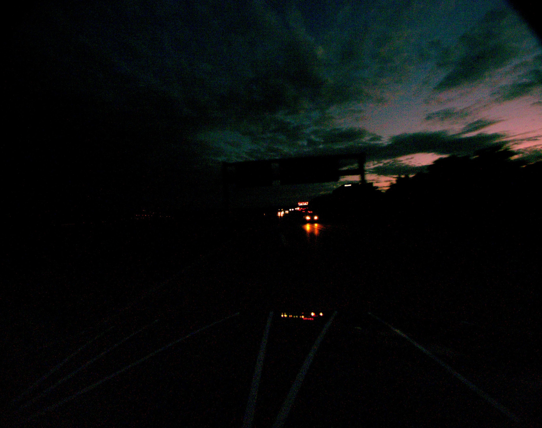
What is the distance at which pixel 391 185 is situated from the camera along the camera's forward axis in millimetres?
61808

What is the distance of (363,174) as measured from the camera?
28557mm

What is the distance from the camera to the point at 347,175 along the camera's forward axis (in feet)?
94.7

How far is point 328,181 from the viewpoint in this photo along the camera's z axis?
96.9ft

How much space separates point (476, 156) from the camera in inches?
1395

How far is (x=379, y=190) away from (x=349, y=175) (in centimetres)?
5557

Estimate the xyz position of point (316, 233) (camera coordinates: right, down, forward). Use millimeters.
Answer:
(3448, 1379, 14797)

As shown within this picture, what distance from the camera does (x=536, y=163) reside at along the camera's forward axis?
97.1ft

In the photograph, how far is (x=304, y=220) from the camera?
33.3 metres

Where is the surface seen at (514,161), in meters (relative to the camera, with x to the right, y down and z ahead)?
(38.65, -8.65, 30.36)

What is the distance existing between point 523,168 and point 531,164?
8214 mm

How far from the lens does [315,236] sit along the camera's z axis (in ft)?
43.0

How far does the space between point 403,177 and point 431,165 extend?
1749 centimetres

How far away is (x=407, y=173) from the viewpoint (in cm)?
5610

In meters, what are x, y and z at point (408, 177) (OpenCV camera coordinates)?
(40.04, -11.27, 55.99)
